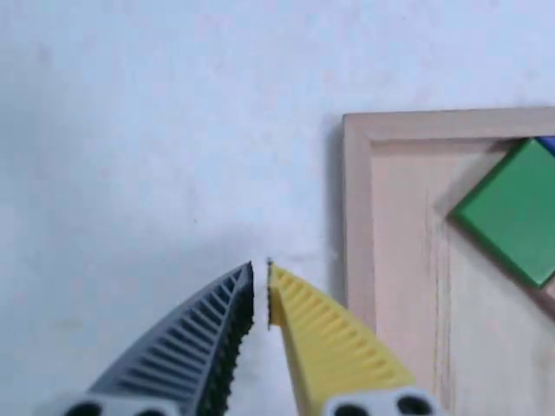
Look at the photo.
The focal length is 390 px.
How far back from the lens is the tray at pixel column 357, row 217, in metres? Round it. Tell me briefly.
Answer:
Roughly 0.13m from the viewpoint.
Is the spot at pixel column 499, row 15 nearer to the camera than the spot at pixel column 272, row 285, or the other way round? Tell me briefly.
Answer:
The spot at pixel column 272, row 285 is closer.
how far apart the spot at pixel column 510, row 209 and the tray at pixel column 357, row 217
Answer in metres. Round it. Tell me briefly.
Answer:
It's about 0.05m.
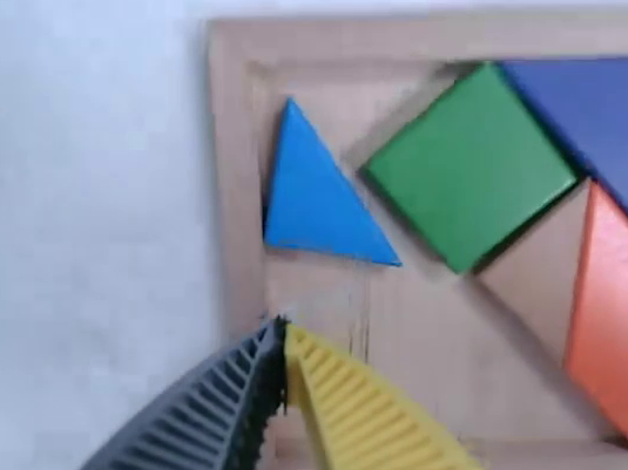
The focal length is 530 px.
How far back from the lens is the orange parallelogram at pixel column 618, row 314, in metres? Round it. Tell me briefly.
Answer:
Roughly 0.13m from the viewpoint.
how far apart the light blue triangle at pixel column 314, row 198 and the dark blue triangle at pixel column 621, row 125
Answer in metres. Round it. Tell me briefly.
Answer:
It's about 0.07m.
